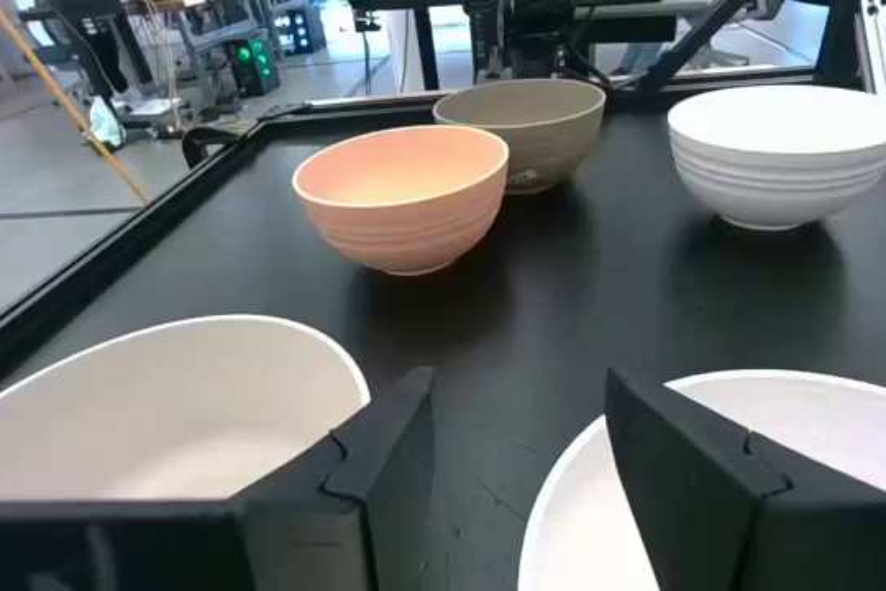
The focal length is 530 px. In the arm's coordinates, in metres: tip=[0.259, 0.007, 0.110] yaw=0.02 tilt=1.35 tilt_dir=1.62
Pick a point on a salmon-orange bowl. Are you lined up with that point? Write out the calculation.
Salmon-orange bowl: at (378, 219)
Going straight down, the gripper lands at: (533, 554)
Offset right in the image ≈ -0.074 m
Offset up in the image ≈ 0.209 m
Image right, in the arm's axes = (cos(yaw), sin(yaw)) = (cos(0.02), sin(0.02)) = (1.000, 0.020)
Image up, in the arm's axes = (-sin(yaw), cos(yaw)) = (-0.020, 1.000)
Move = offset right · image right + offset up · image up = -0.074 · (1.000, 0.020) + 0.209 · (-0.020, 1.000) = (-0.078, 0.208) m
Goal = tip + move = (0.259, 0.007) + (-0.078, 0.208) = (0.181, 0.215) m
Distance to move = √((-0.078)² + 0.208²) = 0.222 m
Lined up (within 0.02 m)? 0.222 ≥ 0.02, so no
